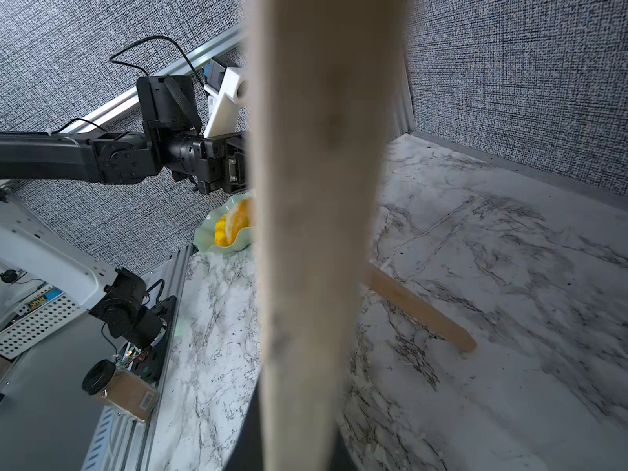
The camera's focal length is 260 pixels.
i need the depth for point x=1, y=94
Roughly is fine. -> Close to 52 cm.
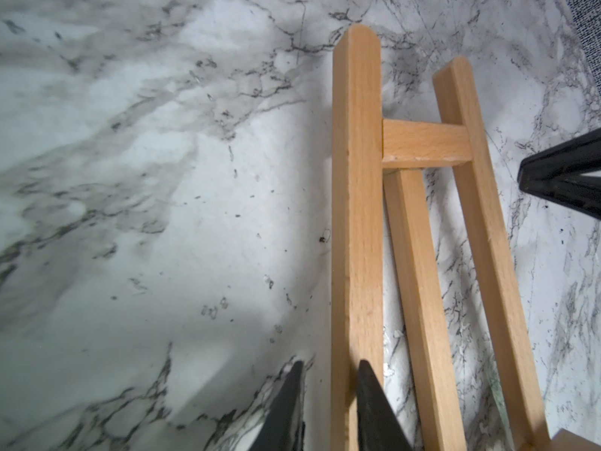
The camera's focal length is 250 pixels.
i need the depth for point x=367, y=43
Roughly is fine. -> Close to 10 cm.
